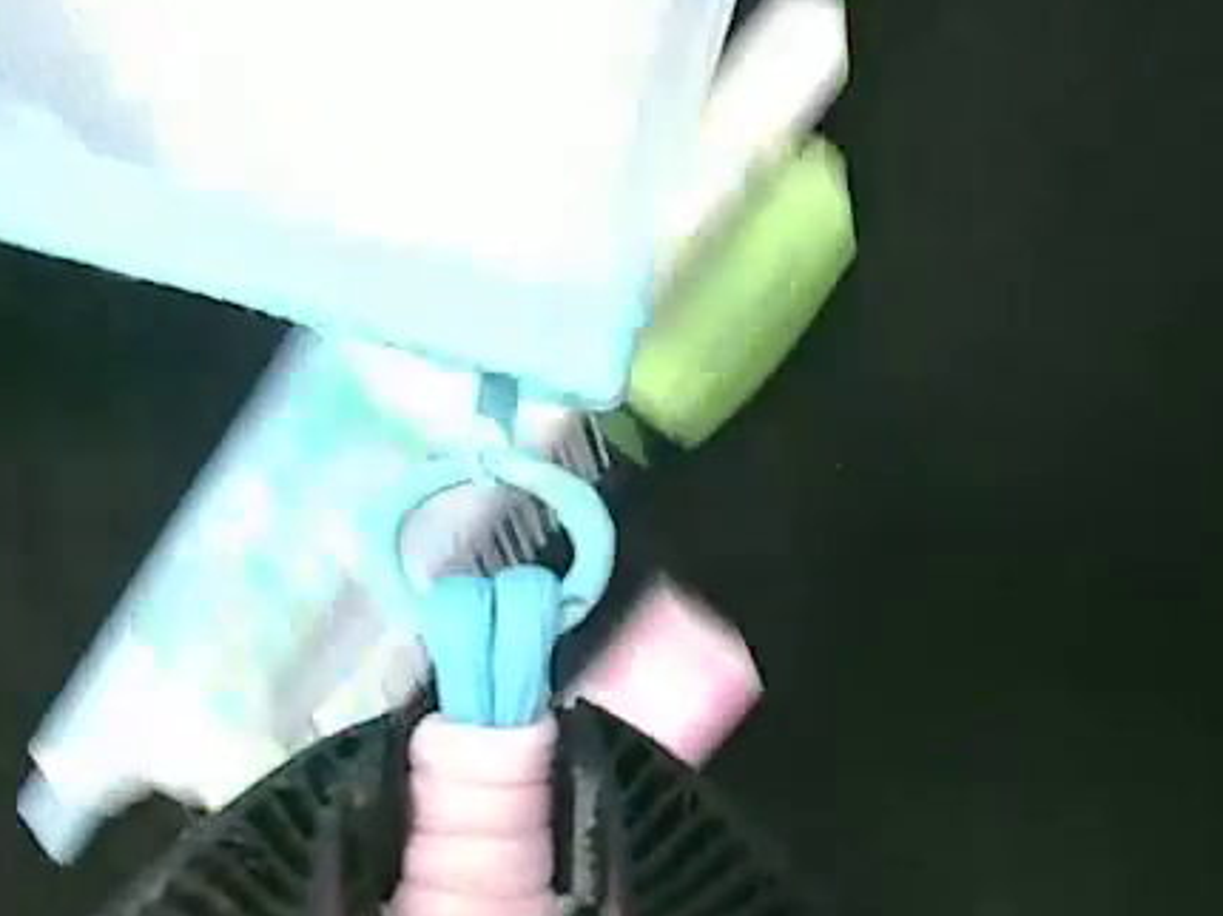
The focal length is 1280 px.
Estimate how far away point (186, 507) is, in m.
0.190
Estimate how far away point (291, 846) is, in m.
0.111
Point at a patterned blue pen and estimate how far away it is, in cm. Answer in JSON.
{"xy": [223, 601], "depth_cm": 18.0}
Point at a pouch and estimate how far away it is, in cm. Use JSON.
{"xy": [223, 64], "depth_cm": 17.2}
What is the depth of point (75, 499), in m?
0.190
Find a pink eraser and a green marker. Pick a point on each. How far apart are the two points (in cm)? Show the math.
Pink eraser: pixel (664, 661), depth ≈ 18.9 cm
Green marker: pixel (749, 274), depth ≈ 17.9 cm
Offset across the image ≈ 5.6 cm
Depth offset = 18.9 − 17.9 = 1.0 cm
Total distance = √(offset across the image² + depth offset²) = √(5.6² + 1.0²) = 5.7 cm
